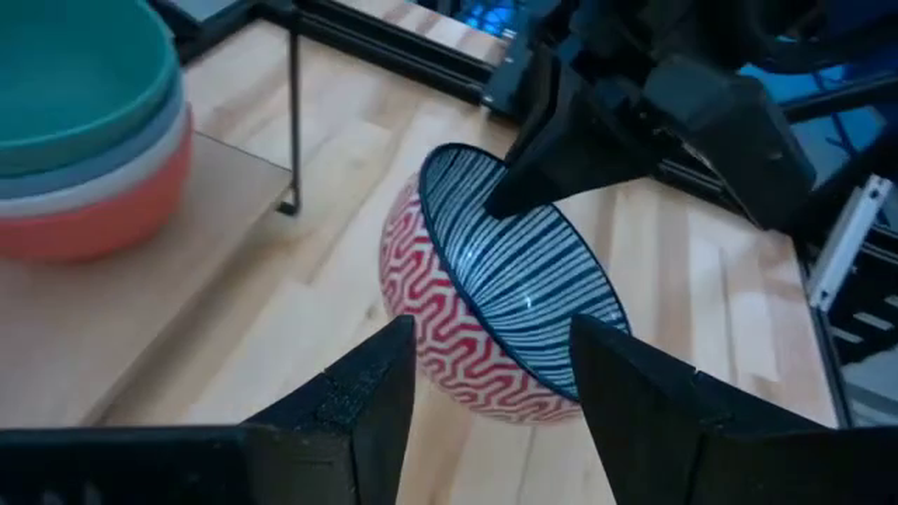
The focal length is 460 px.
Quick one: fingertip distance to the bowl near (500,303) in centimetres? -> 12.5 centimetres
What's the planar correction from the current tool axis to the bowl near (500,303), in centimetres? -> 1.4 centimetres to the right, 4.7 centimetres down
